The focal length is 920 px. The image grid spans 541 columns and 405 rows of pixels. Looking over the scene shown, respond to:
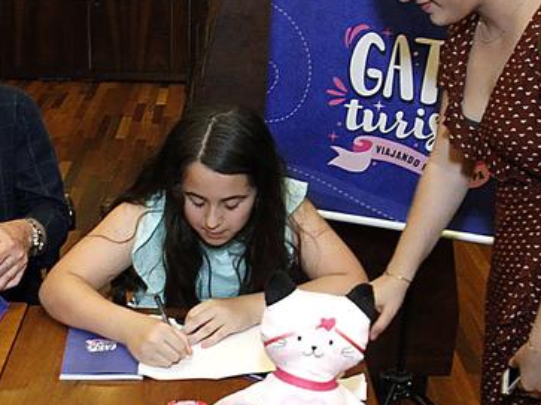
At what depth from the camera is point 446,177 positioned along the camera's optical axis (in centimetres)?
184

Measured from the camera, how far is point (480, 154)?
5.41ft

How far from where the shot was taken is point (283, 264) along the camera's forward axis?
1813 mm

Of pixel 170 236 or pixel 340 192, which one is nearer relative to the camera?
pixel 170 236

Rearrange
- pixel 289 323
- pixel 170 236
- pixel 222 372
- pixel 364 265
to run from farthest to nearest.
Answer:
1. pixel 364 265
2. pixel 170 236
3. pixel 222 372
4. pixel 289 323

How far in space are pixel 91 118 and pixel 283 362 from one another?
17.7ft

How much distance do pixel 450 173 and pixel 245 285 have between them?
0.46 m

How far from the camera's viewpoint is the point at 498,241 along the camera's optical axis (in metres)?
1.71

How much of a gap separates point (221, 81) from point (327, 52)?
0.46 meters

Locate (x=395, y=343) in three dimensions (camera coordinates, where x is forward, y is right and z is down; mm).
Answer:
(3032, 407, 461)

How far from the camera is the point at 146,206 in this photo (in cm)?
181

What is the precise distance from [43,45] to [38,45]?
0.05 m

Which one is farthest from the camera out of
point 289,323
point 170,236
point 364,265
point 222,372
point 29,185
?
point 364,265

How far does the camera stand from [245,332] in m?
1.64

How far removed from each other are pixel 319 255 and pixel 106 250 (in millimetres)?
420

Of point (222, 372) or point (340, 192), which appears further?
point (340, 192)

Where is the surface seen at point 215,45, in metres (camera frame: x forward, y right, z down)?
(2.61, -0.16, -0.45)

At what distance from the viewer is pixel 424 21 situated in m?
2.21

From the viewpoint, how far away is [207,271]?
1.85 metres

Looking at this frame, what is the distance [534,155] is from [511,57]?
163 mm

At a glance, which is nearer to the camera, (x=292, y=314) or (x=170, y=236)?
(x=292, y=314)

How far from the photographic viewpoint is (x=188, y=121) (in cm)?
179

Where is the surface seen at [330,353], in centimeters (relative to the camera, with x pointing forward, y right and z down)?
(119, 8, 19)
